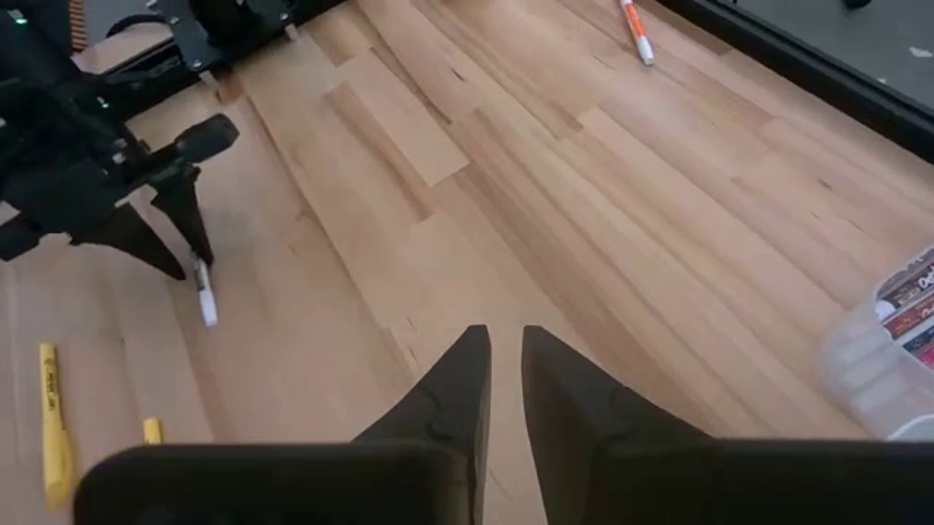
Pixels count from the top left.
you need to point at the yellow highlighter at column 56, row 444 - up or down in your camera picture?
Down
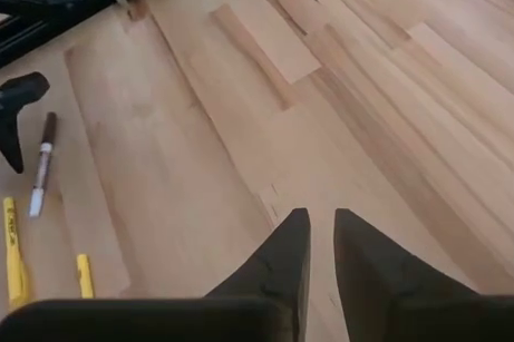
you need to point at the yellow highlighter at column 18, row 286 - up or down in your camera picture?
Down
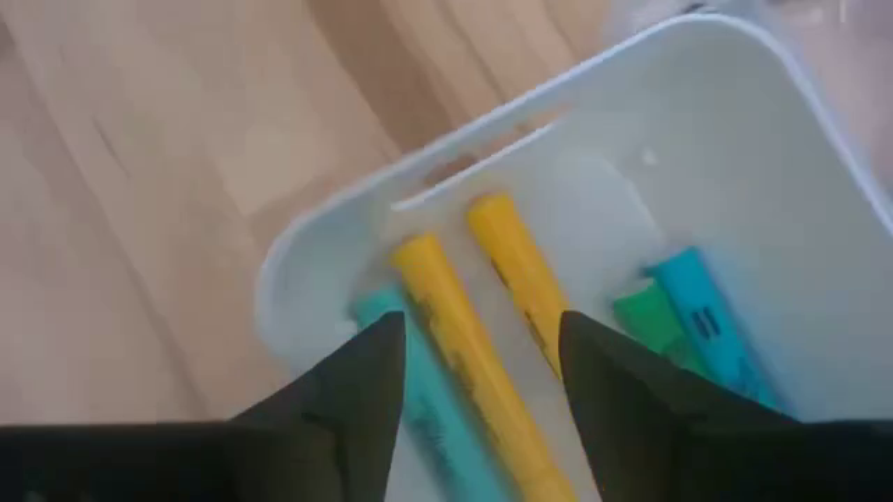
you need to point at the white bin at column 659, row 154 - up or down in your camera picture?
Up
